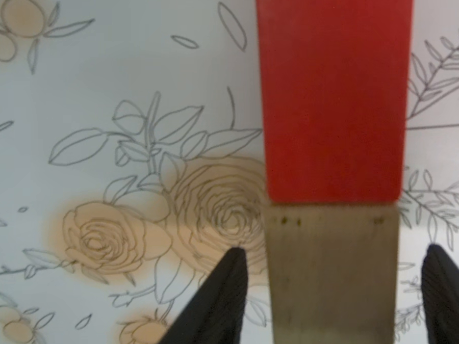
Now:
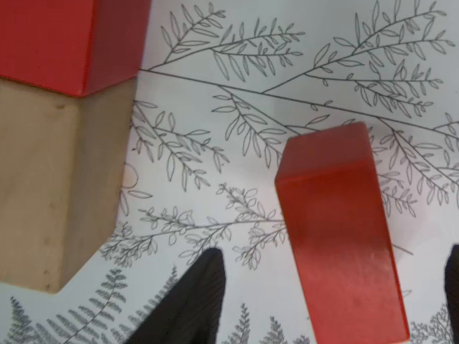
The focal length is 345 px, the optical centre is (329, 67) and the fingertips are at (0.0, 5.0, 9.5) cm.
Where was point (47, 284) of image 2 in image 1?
out of view
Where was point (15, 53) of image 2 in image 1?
[312, 171]
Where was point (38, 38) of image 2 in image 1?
[339, 144]
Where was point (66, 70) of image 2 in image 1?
[379, 175]
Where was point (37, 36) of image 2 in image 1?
[338, 142]
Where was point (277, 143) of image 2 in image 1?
out of view
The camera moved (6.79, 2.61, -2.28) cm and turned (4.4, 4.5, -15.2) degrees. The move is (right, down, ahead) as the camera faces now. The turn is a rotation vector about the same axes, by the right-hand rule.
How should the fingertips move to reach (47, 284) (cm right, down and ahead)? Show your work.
Match in image 1: out of view, so can't triangulate
Depth by eye ≈ 10.2 cm
Right of the camera ≈ -8.4 cm
Down from the camera ≈ 6.0 cm
Offset = (right, down, depth) - fingertips = (-8.4, 6.0, 10.2) - (0.0, 5.0, 9.5) = (-8.4, 1.0, 0.7) cm
Would closing now pinch that exact spot? no
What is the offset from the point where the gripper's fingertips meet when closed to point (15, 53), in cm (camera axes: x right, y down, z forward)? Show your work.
Match in image 1: (312, 171)
Lens distortion: small
Without the rotation = (312, 171) rotated by (-4.4, -4.5, 15.2) degrees = (253, 189)
Disparity in x = 253 - 15 = 238 px
Pixels from centre = 253 - 329 = -76 px
Depth = (focal length * move right - pixels from centre * move ahead) / disparity = (345 * 6.79 - (-76) * (-2.28)) / 238 = (2342.55 - 173.28) / 238 = 2169.27 / 238 = 9.1 cm
Right of the camera = (x - centre x) * depth / focal length = (15 - 329) * 9.1 / 345 = -8.3 cm
Down from the camera = (y - centre y) * depth / focal length = (53 - 67) * 9.1 / 345 = -0.4 cm
Offset = (right, down, depth) - fingertips = (-8.3, -0.4, 9.1) - (0.0, 5.0, 9.5) = (-8.3, -5.4, -0.4) cm
Would closing now pinch that exact spot? no
